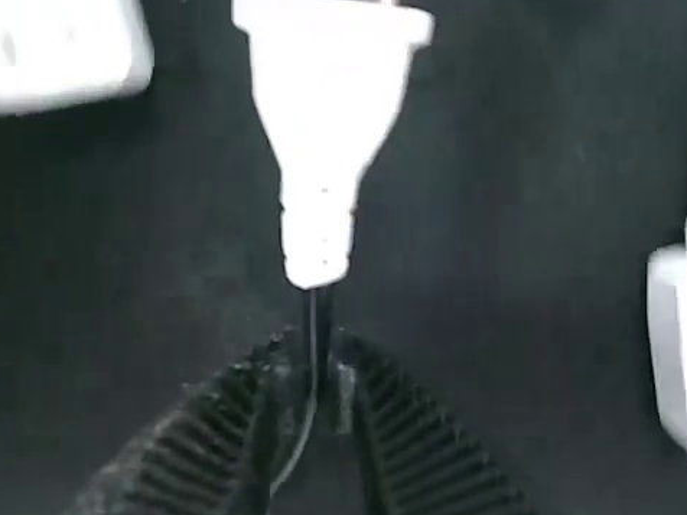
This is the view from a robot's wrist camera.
How far does the two-prong plug located at [332, 87] lie from the point of view of this shot, in m? No need to be exact. About 0.11 m.
what is distance of the surface at [618, 424] to the camera
Report lengths in m. No need to be exact. About 0.18 m.
What distance is there between the surface at [243, 144] and the two-prong plug located at [332, 87], in m? No need to be exact. About 0.05 m.
Estimate depth: the surface at [243, 144]. Report lengths in m. No need to be exact. About 0.15 m.
What's the distance between the surface at [481, 271] and the surface at [243, 297], in m? No need to be exact. About 0.06 m.
Can you tell how far the surface at [481, 271] is from the camera, in m? No need to be exact. About 0.16 m.
Report the depth value at the surface at [619, 198]. Report lengths in m. No need to be exact. About 0.16 m.
I need to know which of the surface at [518, 499] and the surface at [51, 407] is farther from the camera. The surface at [51, 407].
